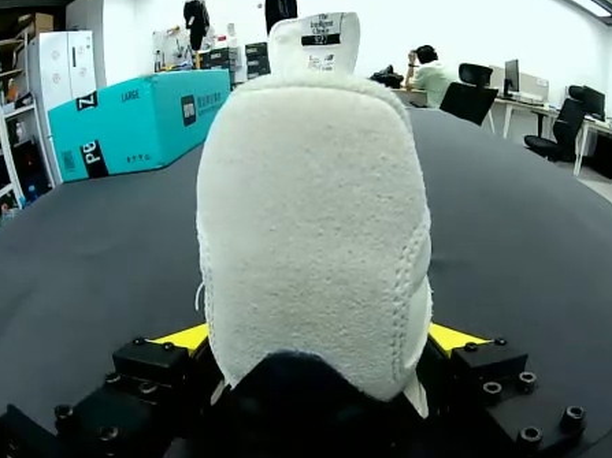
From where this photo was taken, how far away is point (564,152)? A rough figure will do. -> Its depth is about 75 inches.
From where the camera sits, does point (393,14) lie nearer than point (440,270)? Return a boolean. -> false
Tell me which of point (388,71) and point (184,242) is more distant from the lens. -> Point (388,71) is more distant.
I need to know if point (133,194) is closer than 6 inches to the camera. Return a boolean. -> false
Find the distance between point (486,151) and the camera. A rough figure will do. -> Somewhere near 17 inches.
